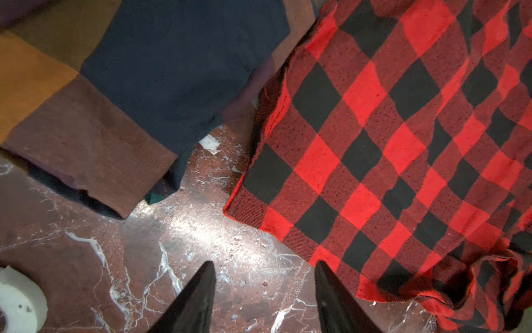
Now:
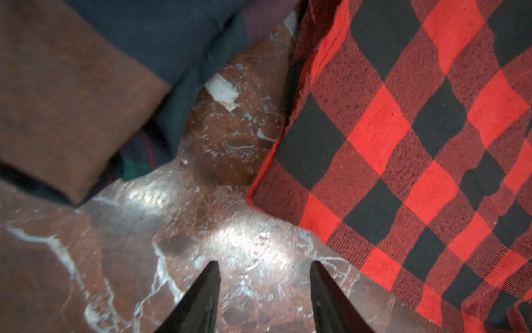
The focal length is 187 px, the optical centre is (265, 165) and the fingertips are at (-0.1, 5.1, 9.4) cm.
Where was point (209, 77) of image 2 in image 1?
[200, 140]
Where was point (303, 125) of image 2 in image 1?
[261, 163]
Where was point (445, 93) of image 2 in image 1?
[363, 138]
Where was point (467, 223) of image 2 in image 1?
[391, 229]
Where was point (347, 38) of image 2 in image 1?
[290, 108]
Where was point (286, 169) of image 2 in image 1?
[249, 191]
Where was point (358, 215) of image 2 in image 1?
[305, 221]
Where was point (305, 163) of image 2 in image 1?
[263, 187]
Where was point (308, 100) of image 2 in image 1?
[264, 148]
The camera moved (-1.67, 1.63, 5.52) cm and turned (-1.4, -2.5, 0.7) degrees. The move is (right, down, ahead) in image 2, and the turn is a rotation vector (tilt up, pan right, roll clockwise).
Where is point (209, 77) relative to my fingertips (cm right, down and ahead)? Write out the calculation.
Same point in image 1: (200, 140)
Lens distortion: small
With the camera's turn undone = (200, 140) rotated by (1.4, 2.5, -0.7) degrees = (208, 136)
Shift in y = 136 - 77 = 59 px
Pixels from centre = 136 - 165 = -29 px
Depth = (focal length * move down - pixels from centre * move ahead) / shift = (187 * 1.63 - (-29) * 5.52) / 59 = (304.81 - (-160.08)) / 59 = 464.89 / 59 = 7.9 cm
Right of the camera ~ -2.3 cm
Down from the camera ~ -3.5 cm
Offset = (right, down, depth) - fingertips = (-2.3, -3.5, 7.9) - (-0.1, 5.1, 9.4) = (-2.2, -8.6, -1.5) cm
Would the fingertips close on that exact spot? no
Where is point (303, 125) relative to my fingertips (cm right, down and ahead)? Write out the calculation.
Same point in image 1: (261, 163)
Lens distortion: small
With the camera's turn undone = (261, 163) rotated by (1.4, 2.5, -0.7) degrees = (269, 158)
Shift in x = 269 - 303 = -34 px
Pixels from centre = 269 - 265 = 4 px
Depth = (focal length * move right - pixels from centre * move ahead) / shift = (187 * (-1.67) - 4 * 5.52) / (-34) = (-312.29 - 22.08) / (-34) = -334.37 / (-34) = 9.8 cm
Right of the camera = (x - centre x) * depth / focal length = (303 - 265) * 9.8 / 187 = 2.0 cm
Down from the camera = (y - centre y) * depth / focal length = (125 - 165) * 9.8 / 187 = -2.1 cm
Offset = (right, down, depth) - fingertips = (2.0, -2.1, 9.8) - (-0.1, 5.1, 9.4) = (2.1, -7.2, 0.4) cm
Would the fingertips close on that exact spot? no
